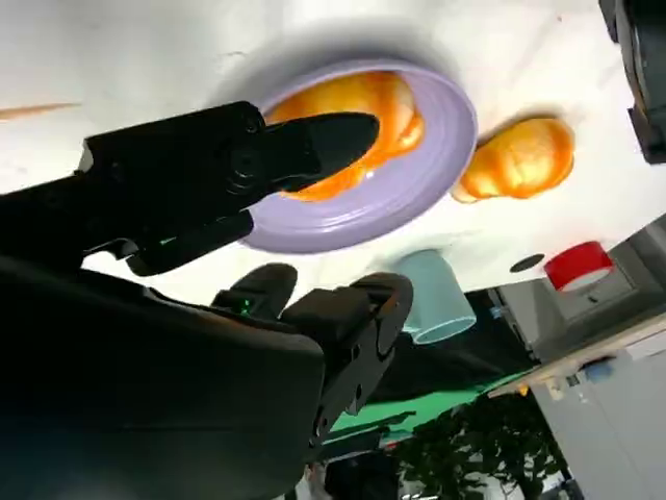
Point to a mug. column 437, row 296
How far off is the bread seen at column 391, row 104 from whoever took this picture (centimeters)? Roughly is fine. 23
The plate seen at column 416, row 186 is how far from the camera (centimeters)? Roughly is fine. 34
